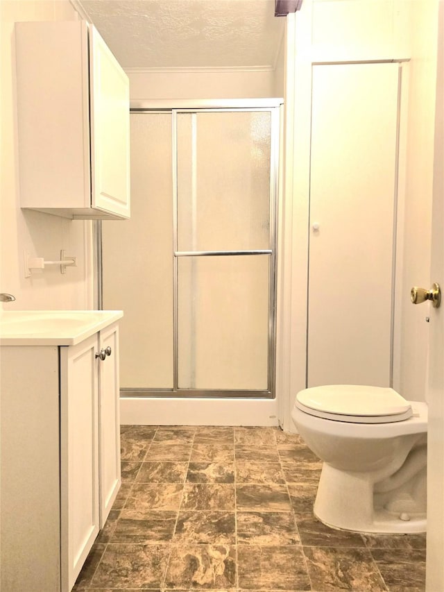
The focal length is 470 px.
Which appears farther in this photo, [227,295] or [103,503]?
[227,295]

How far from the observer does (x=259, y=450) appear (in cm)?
257

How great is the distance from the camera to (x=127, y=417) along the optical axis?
298 centimetres

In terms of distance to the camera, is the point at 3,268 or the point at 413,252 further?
the point at 413,252

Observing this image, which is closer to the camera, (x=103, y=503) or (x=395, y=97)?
(x=103, y=503)

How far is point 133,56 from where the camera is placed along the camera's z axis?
318 cm

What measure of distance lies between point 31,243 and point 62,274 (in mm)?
418

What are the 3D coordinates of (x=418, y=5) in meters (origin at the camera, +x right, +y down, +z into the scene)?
(1.02, -1.50, 2.43)

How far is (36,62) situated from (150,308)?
159 cm

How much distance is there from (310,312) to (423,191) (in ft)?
2.91

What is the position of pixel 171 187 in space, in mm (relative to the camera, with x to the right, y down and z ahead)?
(-325, -694, 2988)

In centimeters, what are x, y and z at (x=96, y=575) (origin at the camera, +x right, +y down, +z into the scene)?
(-41, 91, 153)

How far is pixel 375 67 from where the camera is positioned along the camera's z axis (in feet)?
8.59

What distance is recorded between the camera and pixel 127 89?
2367mm

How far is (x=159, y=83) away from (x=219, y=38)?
63cm

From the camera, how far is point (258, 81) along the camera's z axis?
11.1 ft

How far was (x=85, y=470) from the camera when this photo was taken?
1.45 meters

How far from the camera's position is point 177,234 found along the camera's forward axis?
118 inches

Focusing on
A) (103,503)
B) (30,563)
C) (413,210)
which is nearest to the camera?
(30,563)

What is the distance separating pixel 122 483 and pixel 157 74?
275 centimetres

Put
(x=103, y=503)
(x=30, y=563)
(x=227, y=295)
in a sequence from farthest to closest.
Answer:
(x=227, y=295) > (x=103, y=503) > (x=30, y=563)

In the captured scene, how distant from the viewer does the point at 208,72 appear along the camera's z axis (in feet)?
11.1

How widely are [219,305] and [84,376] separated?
166 centimetres
